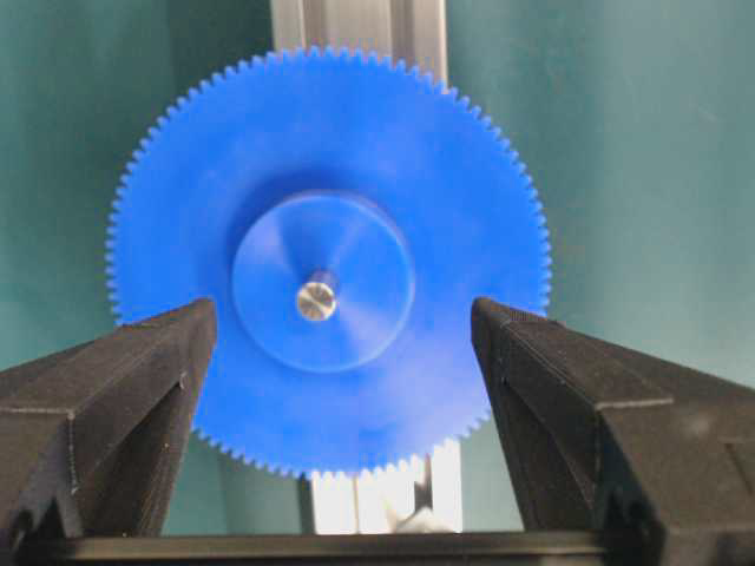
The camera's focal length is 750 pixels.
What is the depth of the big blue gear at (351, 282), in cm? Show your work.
Actual size ≈ 15.7 cm
Edges: (202, 83), (463, 433)
Apparent size = √((463 - 202)² + (433 - 83)²) = 437 px
Depth = focal length · actual size / apparent size = 750 · 15.7 / 437 = 26.9 cm
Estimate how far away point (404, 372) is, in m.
0.28
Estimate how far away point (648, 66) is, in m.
0.30
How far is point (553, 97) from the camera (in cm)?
30.6
